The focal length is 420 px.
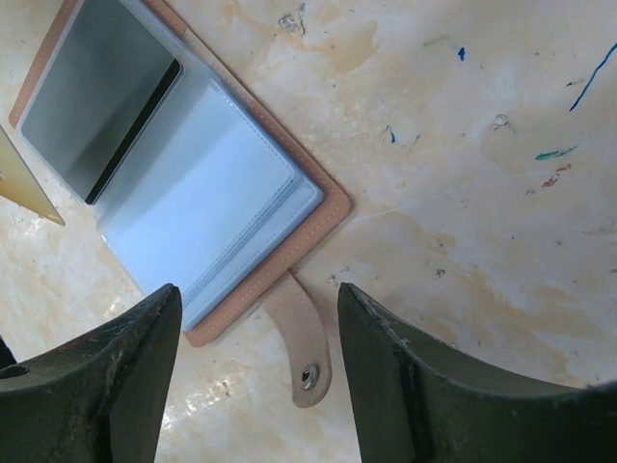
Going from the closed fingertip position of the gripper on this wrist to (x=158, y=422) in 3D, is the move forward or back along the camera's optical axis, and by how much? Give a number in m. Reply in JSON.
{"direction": "back", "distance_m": 0.035}

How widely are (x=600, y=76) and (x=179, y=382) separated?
0.706 ft

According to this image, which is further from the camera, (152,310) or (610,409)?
(152,310)

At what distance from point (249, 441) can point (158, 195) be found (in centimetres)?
12.9

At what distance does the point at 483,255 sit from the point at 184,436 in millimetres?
178

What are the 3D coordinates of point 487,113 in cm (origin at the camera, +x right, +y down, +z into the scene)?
(5.9, -3.9, 14.5)

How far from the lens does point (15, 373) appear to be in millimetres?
67

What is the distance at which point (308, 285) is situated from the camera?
17.8 centimetres

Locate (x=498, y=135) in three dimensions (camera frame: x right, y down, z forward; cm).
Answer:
(6.3, -3.2, 14.5)

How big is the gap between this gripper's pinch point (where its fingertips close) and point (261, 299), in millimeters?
37

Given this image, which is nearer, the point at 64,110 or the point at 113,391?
the point at 113,391

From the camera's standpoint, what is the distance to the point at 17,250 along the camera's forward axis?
0.233 m

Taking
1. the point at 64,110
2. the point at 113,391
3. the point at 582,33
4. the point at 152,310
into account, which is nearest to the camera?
the point at 113,391

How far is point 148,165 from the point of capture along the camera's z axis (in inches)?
7.00

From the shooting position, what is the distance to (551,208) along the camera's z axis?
0.145m

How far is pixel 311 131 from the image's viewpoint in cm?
16.4

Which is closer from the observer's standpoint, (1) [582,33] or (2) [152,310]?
(2) [152,310]

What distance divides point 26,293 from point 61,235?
0.054m

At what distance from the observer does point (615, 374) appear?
149 millimetres

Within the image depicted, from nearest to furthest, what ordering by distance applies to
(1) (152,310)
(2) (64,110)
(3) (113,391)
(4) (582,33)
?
(3) (113,391), (1) (152,310), (4) (582,33), (2) (64,110)

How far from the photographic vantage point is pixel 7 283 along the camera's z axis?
9.54 inches

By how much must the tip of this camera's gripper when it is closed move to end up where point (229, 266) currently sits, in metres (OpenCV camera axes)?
(-0.016, -0.007, 0.026)

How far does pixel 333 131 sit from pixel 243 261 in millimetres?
63

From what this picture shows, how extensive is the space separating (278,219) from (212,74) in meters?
0.064

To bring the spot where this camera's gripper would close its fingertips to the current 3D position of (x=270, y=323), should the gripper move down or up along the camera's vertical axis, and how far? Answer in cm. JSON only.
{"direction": "down", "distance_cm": 2.0}

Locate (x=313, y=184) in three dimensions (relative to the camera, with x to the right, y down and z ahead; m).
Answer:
(0.001, -0.018, 0.158)

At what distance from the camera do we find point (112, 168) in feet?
0.609
